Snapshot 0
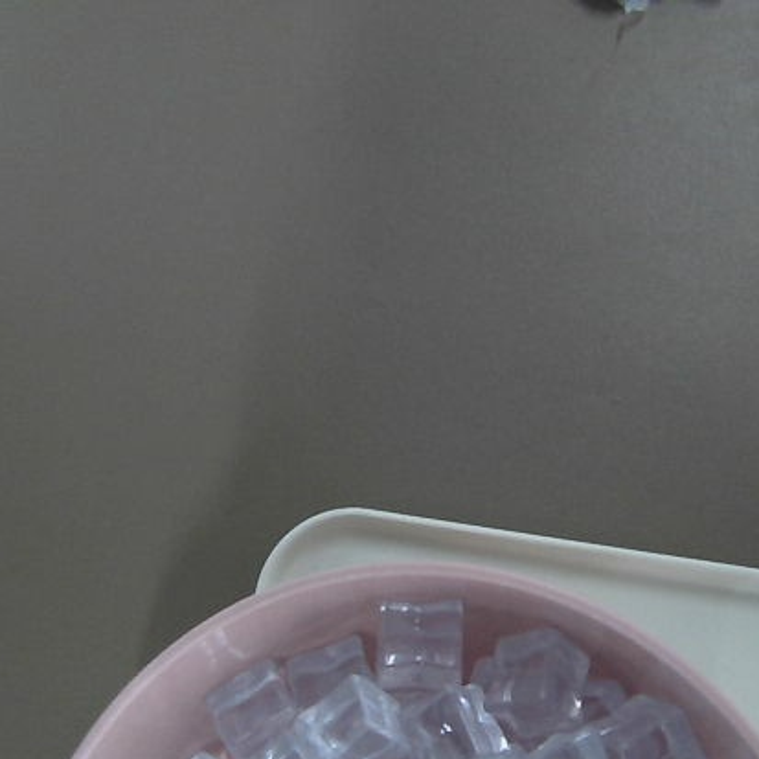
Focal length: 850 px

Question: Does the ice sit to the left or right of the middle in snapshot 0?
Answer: Left.

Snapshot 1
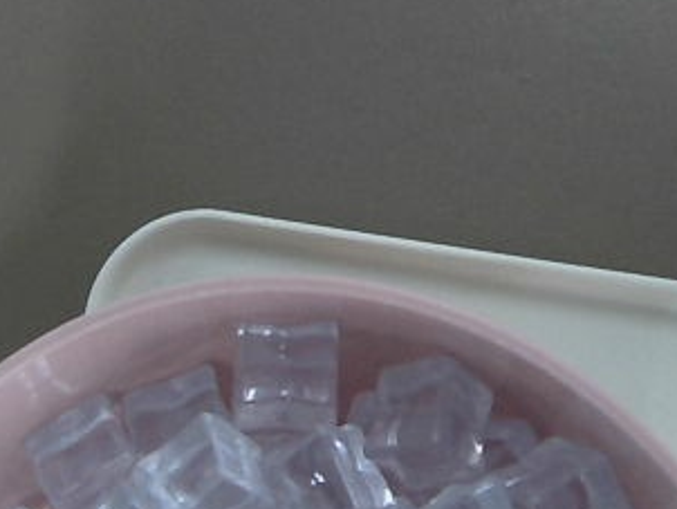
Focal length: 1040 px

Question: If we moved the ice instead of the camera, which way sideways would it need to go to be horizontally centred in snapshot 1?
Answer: Right.

